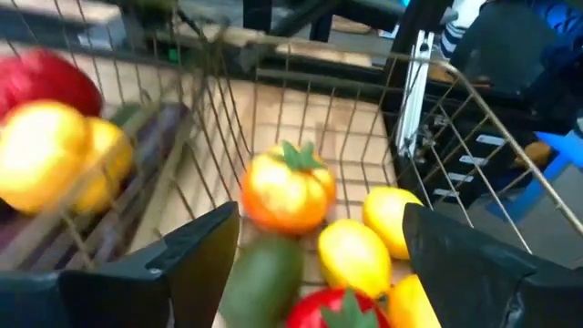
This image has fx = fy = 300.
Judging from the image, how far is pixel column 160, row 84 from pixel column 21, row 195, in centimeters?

~23.8 cm

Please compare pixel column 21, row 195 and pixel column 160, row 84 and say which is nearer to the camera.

Pixel column 21, row 195

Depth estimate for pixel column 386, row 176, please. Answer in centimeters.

~34.0 cm

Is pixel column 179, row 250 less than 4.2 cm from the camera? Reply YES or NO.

NO

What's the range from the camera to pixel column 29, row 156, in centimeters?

~17.7 cm

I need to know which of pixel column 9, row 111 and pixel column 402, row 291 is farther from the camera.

Pixel column 9, row 111

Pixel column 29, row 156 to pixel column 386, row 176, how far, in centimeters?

~31.3 cm

